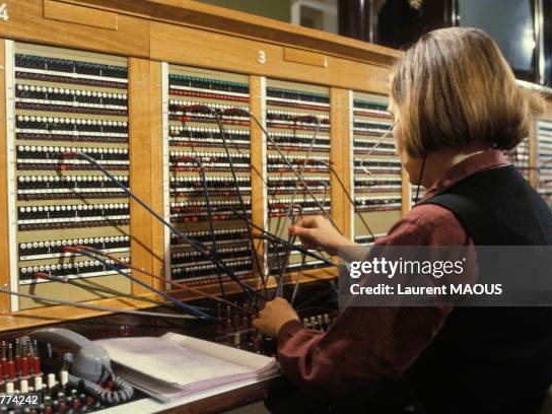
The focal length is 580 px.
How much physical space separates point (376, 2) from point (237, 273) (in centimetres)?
196

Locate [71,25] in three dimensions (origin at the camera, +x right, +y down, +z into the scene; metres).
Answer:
(-0.55, -0.49, 1.56)

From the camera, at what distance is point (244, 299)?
75.1 inches

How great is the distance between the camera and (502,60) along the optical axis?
1.28m

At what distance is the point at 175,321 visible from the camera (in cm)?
170

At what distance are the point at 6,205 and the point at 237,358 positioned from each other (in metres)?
0.71

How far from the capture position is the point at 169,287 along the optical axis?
1778 mm

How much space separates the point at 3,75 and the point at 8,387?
787 millimetres

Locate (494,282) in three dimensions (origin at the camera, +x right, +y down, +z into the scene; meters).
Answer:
(0.43, 0.15, 1.13)

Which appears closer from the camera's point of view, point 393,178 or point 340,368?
point 340,368

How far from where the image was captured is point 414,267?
111 cm

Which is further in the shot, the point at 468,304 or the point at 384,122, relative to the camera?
the point at 384,122

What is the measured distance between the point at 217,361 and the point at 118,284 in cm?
51

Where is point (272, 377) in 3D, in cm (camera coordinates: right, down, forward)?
(-1, 37, 124)

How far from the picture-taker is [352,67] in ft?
7.63

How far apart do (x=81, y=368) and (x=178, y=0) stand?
1090mm

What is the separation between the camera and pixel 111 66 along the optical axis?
1.66 m

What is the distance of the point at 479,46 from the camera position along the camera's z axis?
1266 millimetres

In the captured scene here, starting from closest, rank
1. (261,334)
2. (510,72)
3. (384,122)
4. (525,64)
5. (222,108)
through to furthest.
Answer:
1. (510,72)
2. (261,334)
3. (222,108)
4. (384,122)
5. (525,64)

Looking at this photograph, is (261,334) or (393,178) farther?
(393,178)

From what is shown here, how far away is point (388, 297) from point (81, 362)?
0.63 meters

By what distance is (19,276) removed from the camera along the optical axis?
1.51m

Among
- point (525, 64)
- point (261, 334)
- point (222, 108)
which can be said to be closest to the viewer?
point (261, 334)
